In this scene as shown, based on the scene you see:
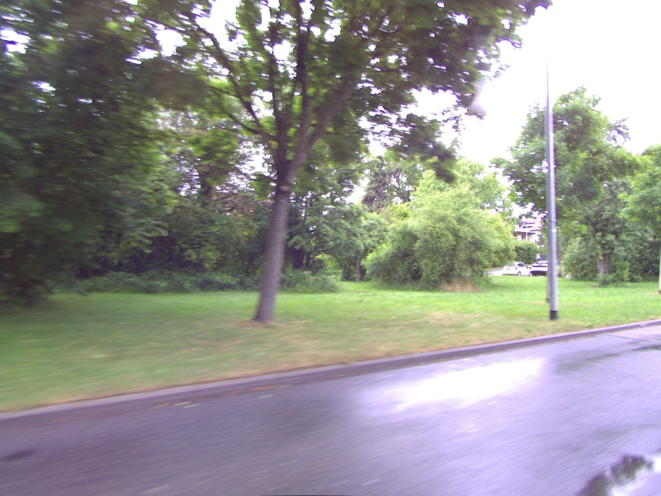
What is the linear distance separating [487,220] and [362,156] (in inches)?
793

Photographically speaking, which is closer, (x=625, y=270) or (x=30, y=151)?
(x=30, y=151)

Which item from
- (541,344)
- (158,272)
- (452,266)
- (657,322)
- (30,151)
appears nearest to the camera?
(541,344)

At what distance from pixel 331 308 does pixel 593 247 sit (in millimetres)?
21893

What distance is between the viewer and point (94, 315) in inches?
322

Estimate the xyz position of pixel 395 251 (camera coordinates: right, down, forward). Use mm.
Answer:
(3748, 167, 23834)

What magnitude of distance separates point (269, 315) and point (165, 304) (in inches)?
165

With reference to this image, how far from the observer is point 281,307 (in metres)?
10.7

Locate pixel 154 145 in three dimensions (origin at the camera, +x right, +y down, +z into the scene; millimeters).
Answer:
(-4394, -2457, 9958)

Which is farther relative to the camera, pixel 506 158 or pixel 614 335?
pixel 506 158

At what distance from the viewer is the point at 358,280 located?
97.3 ft

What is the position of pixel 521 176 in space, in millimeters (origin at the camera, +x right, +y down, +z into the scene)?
(5994, -2164, 13102)

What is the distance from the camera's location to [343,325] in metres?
7.96

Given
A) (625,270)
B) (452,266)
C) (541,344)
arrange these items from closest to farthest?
(541,344) → (452,266) → (625,270)

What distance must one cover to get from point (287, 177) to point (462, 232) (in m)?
14.7

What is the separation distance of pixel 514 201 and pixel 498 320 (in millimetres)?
7336

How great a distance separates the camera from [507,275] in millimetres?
35121

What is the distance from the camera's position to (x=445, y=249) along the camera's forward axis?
2109cm

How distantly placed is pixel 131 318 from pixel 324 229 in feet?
36.2

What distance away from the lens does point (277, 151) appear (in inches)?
318

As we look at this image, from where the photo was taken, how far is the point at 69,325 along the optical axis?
703 cm

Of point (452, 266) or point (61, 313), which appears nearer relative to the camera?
point (61, 313)

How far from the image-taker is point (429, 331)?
734 cm
